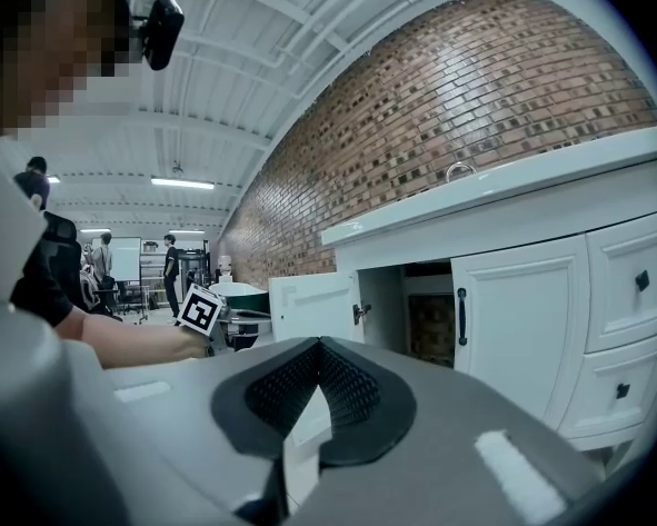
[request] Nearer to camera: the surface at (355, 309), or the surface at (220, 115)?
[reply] The surface at (355, 309)
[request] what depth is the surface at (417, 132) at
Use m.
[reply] 0.72m
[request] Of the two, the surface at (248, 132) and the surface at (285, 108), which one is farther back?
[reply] The surface at (248, 132)
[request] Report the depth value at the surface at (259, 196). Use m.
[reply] 2.49m
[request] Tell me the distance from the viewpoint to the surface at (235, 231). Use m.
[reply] 3.83m
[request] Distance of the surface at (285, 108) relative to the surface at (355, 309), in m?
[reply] 2.67m
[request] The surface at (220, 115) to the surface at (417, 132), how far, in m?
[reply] 2.60m
